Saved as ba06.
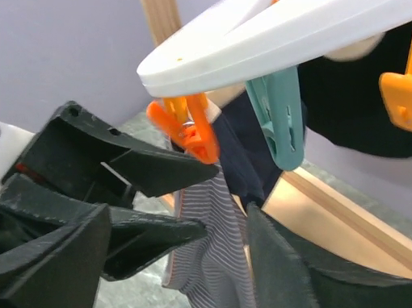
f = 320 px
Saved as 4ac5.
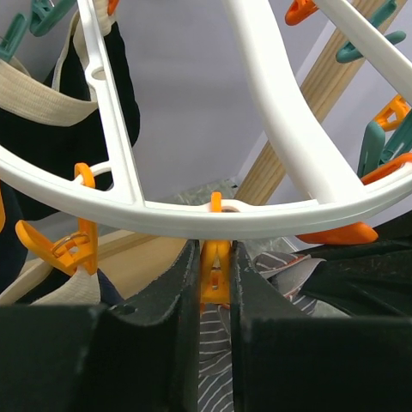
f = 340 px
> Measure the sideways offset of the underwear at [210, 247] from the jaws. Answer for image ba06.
Roughly 1.2 inches right for the underwear at [210, 247].
